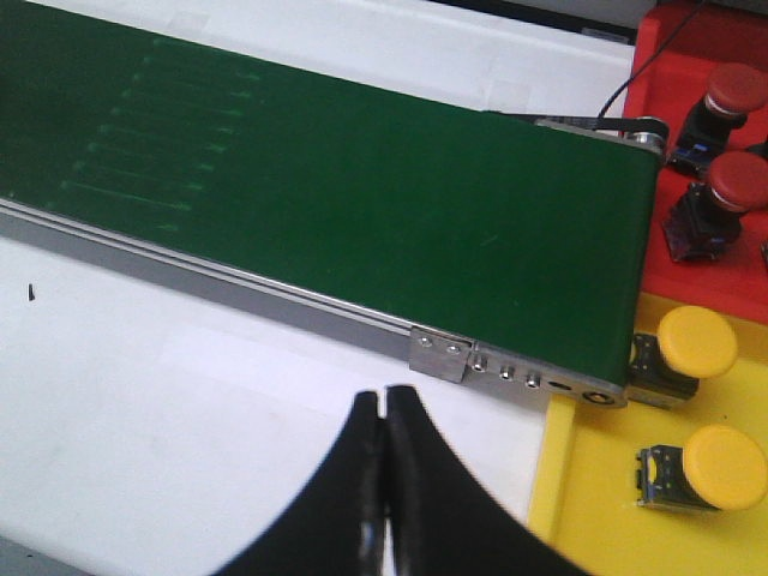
Input: Which is farther from the robot gripper's fingertips: the yellow tray @ (585, 513), or the red tray @ (729, 285)?
Output: the red tray
Input: Would a person carrying the yellow button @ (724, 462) over to the yellow tray @ (585, 513) have to move it toward the right or the left side of the photo?
Output: left
Input: Say whether the red tray @ (729, 285) appears up or down from the yellow button in the image.
Output: up
